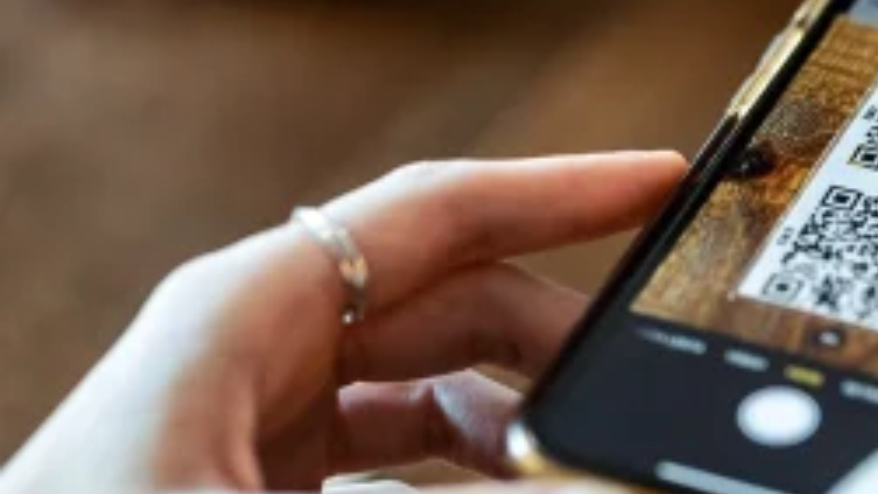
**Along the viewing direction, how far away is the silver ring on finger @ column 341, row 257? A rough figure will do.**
approximately 25 inches

